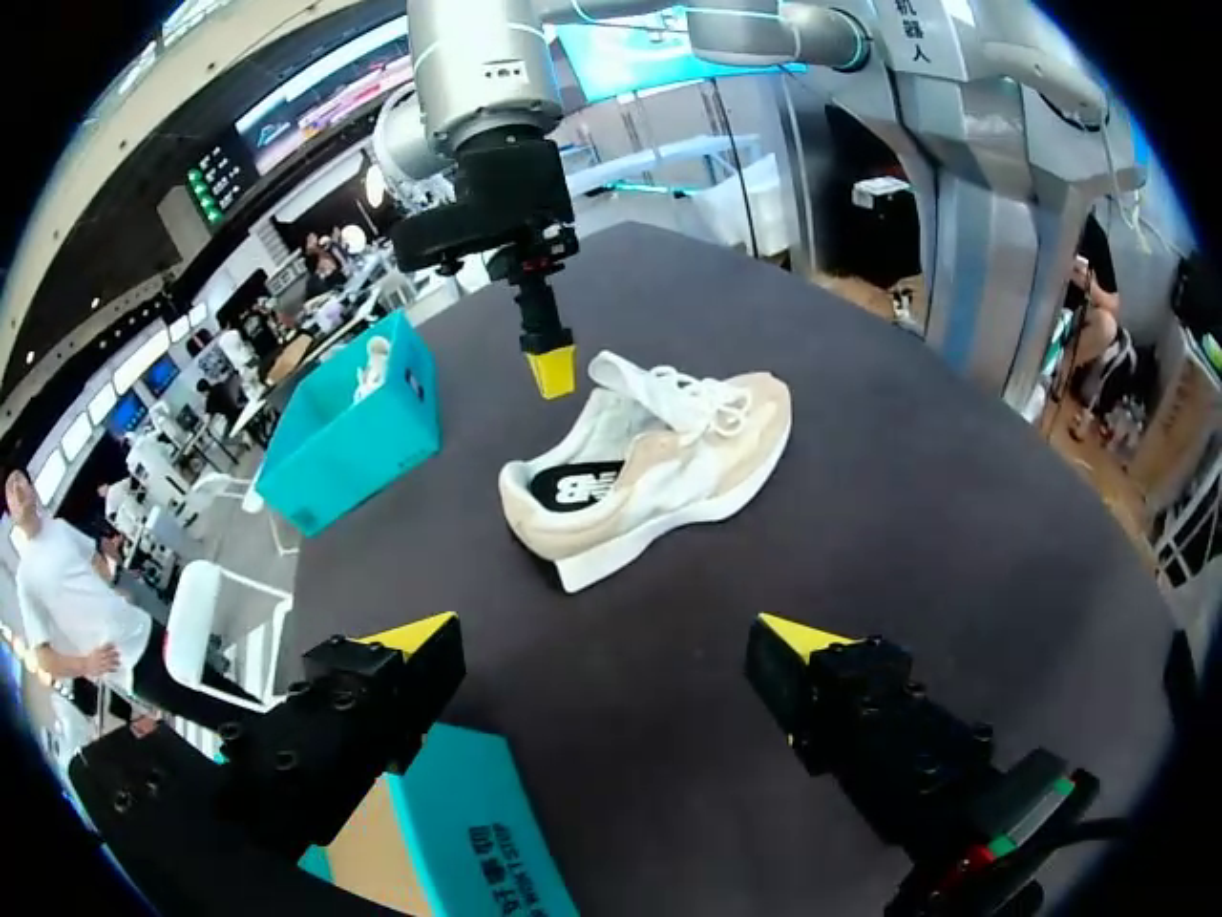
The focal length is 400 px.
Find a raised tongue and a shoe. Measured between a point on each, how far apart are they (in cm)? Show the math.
Raised tongue: pixel (615, 373), depth ≈ 28.5 cm
Shoe: pixel (650, 469), depth ≈ 29.7 cm
Gap in the image plane ≈ 7.3 cm
Depth gap = 29.7 - 28.5 = 1.2 cm
Distance = √(gap in the image plane² + depth gap²) = √(7.3² + 1.2²) = 7.4 cm
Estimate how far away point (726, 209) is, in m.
1.84
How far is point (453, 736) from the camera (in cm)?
22.0
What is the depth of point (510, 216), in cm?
19.9
